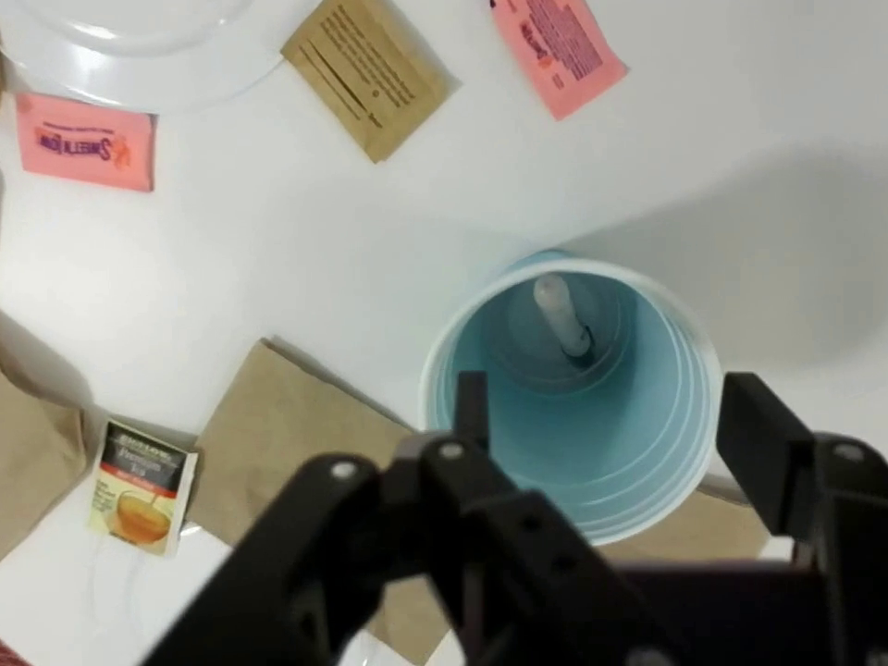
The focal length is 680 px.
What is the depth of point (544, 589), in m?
0.082
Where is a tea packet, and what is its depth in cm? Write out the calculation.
Pixel: (146, 468)
Edges: (96, 477), (187, 500)
Span in pixels = sqrt((187 - 96)**2 + (500 - 477)**2) = 94 px
Physical span ~ 4.9 cm
Depth = focal length * physical span / span in pixels = 680 * 4.9 / 94 = 35.4 cm
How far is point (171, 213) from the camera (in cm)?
31.4
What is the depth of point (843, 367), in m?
0.323
